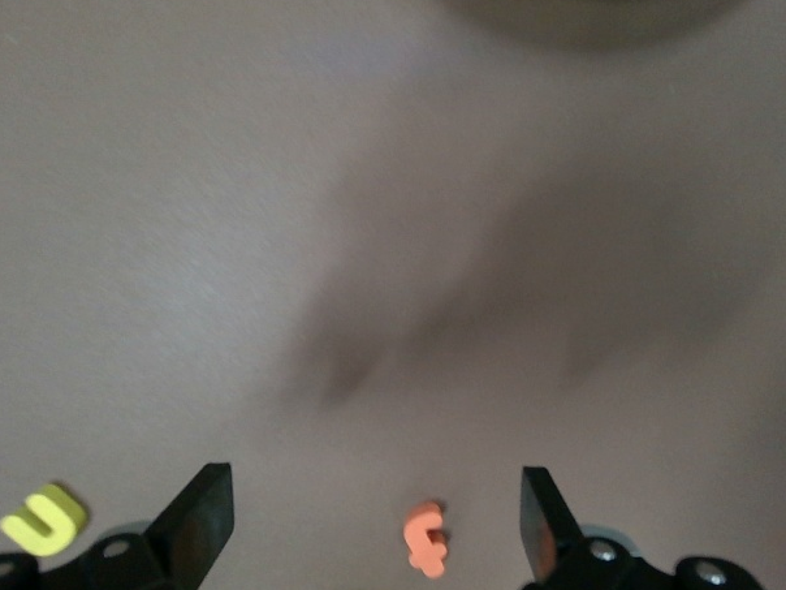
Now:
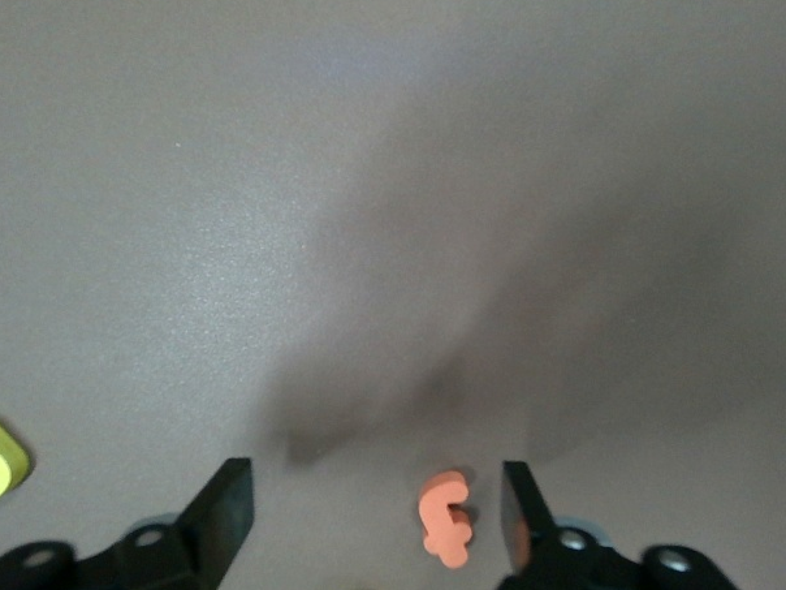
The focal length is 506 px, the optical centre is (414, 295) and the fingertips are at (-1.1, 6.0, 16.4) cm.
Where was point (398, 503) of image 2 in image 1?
[387, 528]
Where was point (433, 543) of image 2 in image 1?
[416, 559]
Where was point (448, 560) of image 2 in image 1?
[428, 572]
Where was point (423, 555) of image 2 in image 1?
[409, 568]
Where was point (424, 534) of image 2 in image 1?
[409, 553]
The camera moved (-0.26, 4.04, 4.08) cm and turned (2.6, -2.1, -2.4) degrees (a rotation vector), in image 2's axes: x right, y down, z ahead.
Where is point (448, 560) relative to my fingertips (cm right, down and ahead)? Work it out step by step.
In image 1: (428, 572)
Lens distortion: small
Corrected for the turn = (428, 572) rotated by (-2.6, 2.1, 2.4) degrees = (435, 604)
Disparity in y = 604 - 560 = 44 px
Pixels from centre = 604 - 295 = 309 px
Depth = (focal length * move down - pixels from centre * move ahead) / disparity = (506 * 4.04 - 309 * 4.08) / 44 = (2044.24 - 1260.72) / 44 = 783.52 / 44 = 17.8 cm
Right of the camera = (x - centre x) * depth / focal length = (448 - 414) * 17.8 / 506 = 1.2 cm
Down from the camera = (y - centre y) * depth / focal length = (560 - 295) * 17.8 / 506 = 9.3 cm
Offset = (right, down, depth) - fingertips = (1.2, 9.3, 17.8) - (-1.1, 6.0, 16.4) = (2.3, 3.3, 1.4) cm
Is that point where the fingertips would close? no
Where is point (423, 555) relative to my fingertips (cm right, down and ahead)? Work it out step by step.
In image 1: (409, 568)
Lens distortion: small
Corrected for the turn = (409, 568) rotated by (-2.6, 2.1, 2.4) degrees = (415, 598)
Disparity in y = 598 - 555 = 43 px
Pixels from centre = 598 - 295 = 303 px
Depth = (focal length * move down - pixels from centre * move ahead) / disparity = (506 * 4.04 - 303 * 4.08) / 43 = (2044.24 - 1236.24) / 43 = 808 / 43 = 18.8 cm
Right of the camera = (x - centre x) * depth / focal length = (423 - 414) * 18.8 / 506 = 0.3 cm
Down from the camera = (y - centre y) * depth / focal length = (555 - 295) * 18.8 / 506 = 9.7 cm
Offset = (right, down, depth) - fingertips = (0.3, 9.7, 18.8) - (-1.1, 6.0, 16.4) = (1.4, 3.7, 2.4) cm
Is that point where the fingertips would close? no
